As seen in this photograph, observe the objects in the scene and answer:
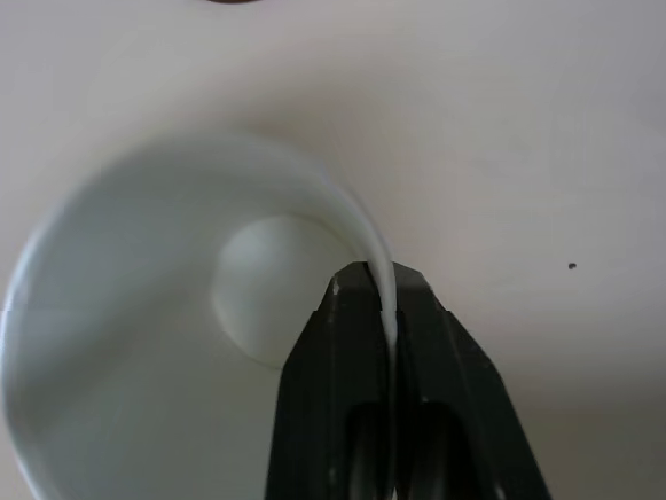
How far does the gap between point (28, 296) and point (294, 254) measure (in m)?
0.069

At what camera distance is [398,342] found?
6.8 centimetres

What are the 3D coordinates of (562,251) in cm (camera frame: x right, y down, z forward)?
(7.4, 0.1, 14.8)

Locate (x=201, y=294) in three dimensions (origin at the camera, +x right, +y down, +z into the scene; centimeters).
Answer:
(-3.9, 1.3, 13.4)

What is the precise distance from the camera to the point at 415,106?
15.9cm

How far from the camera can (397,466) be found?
0.067 m

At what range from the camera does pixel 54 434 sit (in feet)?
0.275

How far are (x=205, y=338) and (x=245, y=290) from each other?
18mm

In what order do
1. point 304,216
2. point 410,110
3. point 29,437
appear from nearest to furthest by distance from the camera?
point 29,437 < point 304,216 < point 410,110

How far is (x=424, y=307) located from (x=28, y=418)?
0.075 metres

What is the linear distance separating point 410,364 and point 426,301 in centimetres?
1.2

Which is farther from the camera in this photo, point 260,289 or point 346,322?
point 260,289

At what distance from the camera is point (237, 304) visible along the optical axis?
139mm

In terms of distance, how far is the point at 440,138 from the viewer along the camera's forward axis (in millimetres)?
156

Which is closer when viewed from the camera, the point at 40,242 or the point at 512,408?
the point at 512,408

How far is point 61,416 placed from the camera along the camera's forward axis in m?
0.086

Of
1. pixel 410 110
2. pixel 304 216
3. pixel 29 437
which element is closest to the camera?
pixel 29 437

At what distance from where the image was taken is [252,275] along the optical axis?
137 millimetres

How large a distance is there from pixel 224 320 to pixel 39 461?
0.065 m

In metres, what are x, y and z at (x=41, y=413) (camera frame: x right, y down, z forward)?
(-0.055, 0.031, 0.084)

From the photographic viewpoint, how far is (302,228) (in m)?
0.133

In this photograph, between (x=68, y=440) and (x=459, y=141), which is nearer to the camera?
(x=68, y=440)
